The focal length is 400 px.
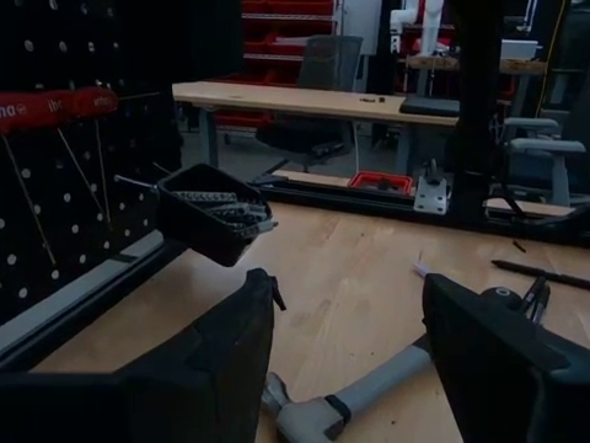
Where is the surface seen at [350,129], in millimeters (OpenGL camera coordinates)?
(369, 600, -2604)

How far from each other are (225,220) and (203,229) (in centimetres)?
2.7

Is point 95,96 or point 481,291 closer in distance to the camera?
point 95,96

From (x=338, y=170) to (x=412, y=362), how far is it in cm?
253.2

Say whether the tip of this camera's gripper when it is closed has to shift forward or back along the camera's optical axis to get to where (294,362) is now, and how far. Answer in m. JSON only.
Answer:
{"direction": "forward", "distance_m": 0.246}

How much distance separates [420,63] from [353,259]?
2085 mm

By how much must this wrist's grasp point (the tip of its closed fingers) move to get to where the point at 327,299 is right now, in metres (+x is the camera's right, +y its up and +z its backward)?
(0.022, -0.067, -0.335)

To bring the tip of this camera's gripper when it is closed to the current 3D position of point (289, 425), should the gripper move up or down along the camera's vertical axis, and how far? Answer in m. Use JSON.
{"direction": "down", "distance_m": 0.120}

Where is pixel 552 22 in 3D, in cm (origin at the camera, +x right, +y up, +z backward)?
(201.7, 155.6, -301.0)

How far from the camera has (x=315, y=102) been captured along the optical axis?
209.9cm

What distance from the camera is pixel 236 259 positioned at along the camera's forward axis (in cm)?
42.7

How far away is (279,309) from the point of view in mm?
429

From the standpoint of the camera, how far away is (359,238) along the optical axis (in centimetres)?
58.7

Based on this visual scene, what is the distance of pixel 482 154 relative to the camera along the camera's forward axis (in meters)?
0.554

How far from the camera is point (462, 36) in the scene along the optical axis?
1.484ft

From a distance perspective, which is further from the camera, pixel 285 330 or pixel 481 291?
pixel 481 291

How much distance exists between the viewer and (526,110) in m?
2.916

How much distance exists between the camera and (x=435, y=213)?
631 mm

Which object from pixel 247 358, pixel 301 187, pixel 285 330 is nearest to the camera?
pixel 247 358

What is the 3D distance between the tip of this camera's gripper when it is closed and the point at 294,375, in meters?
0.258

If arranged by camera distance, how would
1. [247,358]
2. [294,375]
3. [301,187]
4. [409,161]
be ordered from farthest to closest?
[409,161] > [301,187] > [294,375] > [247,358]

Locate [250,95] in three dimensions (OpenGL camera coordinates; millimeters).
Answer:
(-251, 711, -2262)

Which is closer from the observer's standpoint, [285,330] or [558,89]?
[285,330]

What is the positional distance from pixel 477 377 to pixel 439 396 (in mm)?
282

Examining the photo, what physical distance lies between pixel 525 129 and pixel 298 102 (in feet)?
3.628

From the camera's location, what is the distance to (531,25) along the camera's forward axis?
3045mm

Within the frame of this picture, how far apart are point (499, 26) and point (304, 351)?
0.407m
